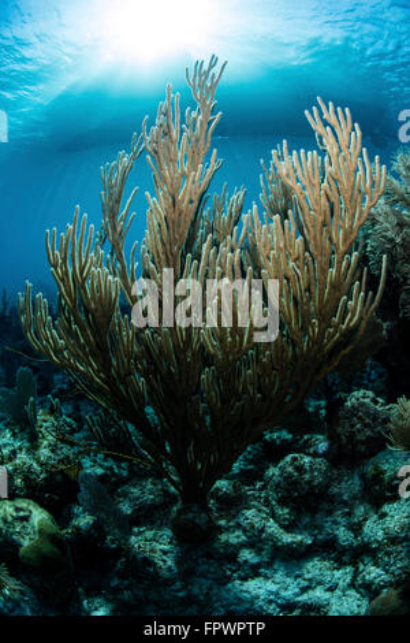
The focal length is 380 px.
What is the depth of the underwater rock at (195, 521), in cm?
293.8
